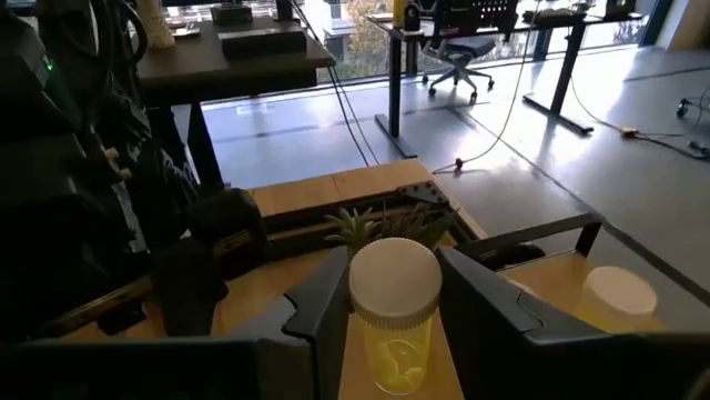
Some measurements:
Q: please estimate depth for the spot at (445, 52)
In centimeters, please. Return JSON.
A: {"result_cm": 323.0}
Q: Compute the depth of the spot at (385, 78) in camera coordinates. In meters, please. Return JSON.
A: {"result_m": 3.617}
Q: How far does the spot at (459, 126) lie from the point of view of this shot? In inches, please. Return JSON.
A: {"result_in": 109.8}
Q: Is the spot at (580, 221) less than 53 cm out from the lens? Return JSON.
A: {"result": true}
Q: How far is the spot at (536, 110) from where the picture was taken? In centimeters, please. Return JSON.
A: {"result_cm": 297.3}
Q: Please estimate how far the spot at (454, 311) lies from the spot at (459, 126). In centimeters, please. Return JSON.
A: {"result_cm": 286.4}
